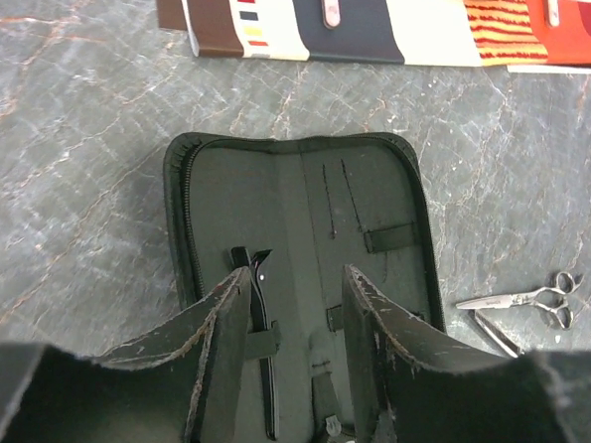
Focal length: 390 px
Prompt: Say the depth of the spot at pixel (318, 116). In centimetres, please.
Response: I'd estimate 30.0 cm.

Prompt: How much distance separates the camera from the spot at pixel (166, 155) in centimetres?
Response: 21.5 cm or so.

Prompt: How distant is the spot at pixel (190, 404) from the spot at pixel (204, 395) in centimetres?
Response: Around 1.0 cm.

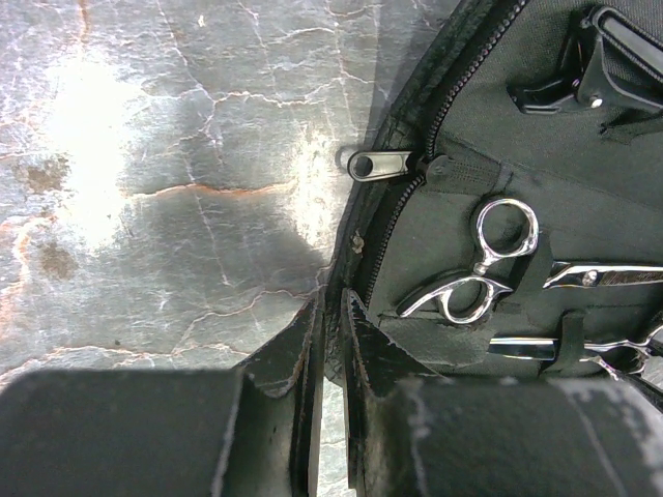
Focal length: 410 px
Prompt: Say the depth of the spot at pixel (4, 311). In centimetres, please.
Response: I'd estimate 11.7 cm.

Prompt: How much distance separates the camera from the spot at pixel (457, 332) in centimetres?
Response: 17.5 cm or so.

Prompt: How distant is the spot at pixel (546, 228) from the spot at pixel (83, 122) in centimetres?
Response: Around 16.9 cm.

